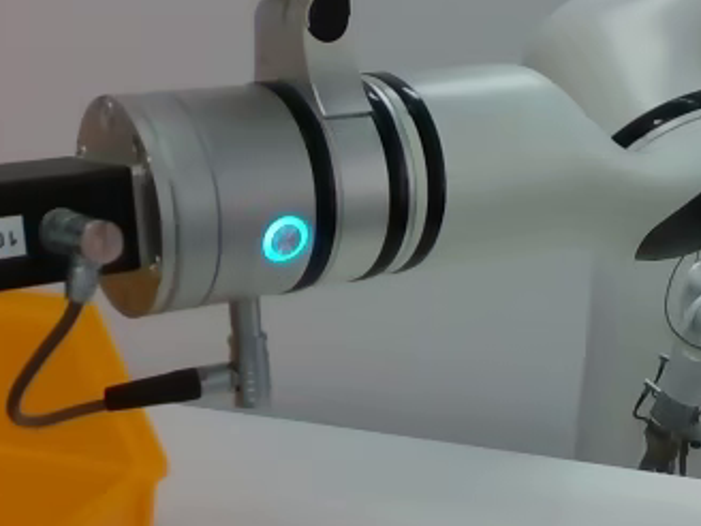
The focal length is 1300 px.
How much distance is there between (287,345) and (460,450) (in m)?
0.132

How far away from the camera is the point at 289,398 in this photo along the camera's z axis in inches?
32.18

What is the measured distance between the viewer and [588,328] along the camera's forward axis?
0.791 meters

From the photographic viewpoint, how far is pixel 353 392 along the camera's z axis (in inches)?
31.95

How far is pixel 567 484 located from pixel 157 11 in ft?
1.210

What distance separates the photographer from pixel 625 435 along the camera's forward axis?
2.399 meters

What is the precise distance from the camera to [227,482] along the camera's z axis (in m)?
0.668

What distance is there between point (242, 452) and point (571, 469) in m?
0.187

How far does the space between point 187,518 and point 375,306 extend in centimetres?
22.6

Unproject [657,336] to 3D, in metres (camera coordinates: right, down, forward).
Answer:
(0.554, 0.134, 2.336)

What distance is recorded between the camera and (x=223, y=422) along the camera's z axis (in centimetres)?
77.4

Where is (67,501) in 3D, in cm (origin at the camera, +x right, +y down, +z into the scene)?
(-10.5, 8.8, 48.9)

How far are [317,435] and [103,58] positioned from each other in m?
0.263

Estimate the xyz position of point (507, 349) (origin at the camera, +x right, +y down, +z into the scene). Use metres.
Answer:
(0.096, 0.053, 0.795)

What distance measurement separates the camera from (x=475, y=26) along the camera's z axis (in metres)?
0.765

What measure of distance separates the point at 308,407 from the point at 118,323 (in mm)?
130

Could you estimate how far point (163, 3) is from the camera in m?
0.789

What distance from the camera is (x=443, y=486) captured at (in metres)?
0.692
